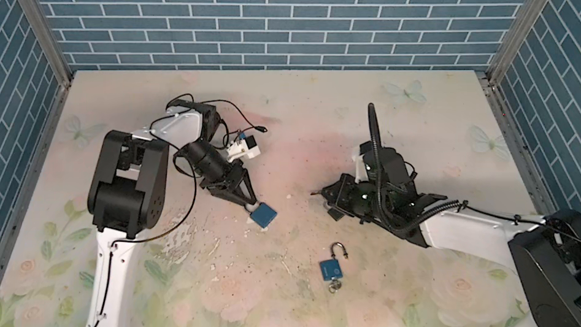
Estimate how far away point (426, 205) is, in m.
0.69
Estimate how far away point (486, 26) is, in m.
1.15
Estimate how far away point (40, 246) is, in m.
0.92
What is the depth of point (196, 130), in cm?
81.4
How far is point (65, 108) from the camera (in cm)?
116.8
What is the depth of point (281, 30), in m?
1.16
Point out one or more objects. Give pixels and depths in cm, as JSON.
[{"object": "blue padlock near with key", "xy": [330, 269], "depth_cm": 88.3}]
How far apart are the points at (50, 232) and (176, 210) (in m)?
0.27
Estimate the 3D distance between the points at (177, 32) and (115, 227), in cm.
64.2
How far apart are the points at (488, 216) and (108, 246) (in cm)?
51.5
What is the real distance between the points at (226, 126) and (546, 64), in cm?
76.4
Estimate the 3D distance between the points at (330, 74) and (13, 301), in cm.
89.7
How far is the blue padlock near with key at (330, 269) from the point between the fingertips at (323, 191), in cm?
15.4
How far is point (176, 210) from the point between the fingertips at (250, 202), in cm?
16.2
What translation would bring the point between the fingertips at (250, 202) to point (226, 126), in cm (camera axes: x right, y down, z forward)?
-5.2, -16.5, 0.4
